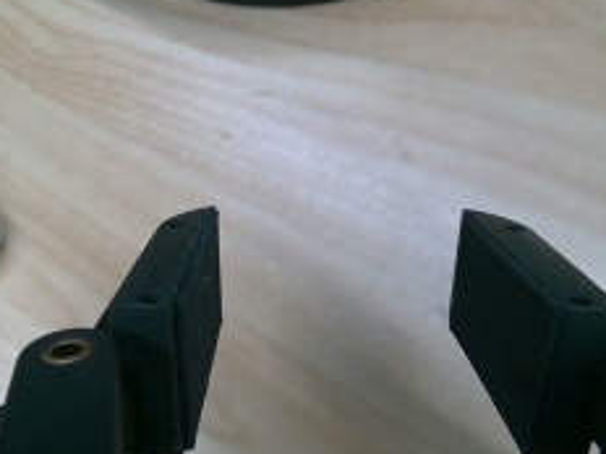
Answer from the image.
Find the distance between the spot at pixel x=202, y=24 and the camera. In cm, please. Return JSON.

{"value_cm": 16.4}

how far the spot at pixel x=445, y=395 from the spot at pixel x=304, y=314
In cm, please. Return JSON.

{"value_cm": 3.6}

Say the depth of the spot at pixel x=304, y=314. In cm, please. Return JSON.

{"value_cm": 13.3}

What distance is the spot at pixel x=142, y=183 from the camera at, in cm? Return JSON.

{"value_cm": 14.7}

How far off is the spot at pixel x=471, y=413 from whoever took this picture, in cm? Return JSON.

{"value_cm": 12.4}

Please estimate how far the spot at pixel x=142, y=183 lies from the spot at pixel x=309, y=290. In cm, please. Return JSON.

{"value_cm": 5.2}

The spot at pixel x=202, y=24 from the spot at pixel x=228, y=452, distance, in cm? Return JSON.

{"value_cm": 11.7}

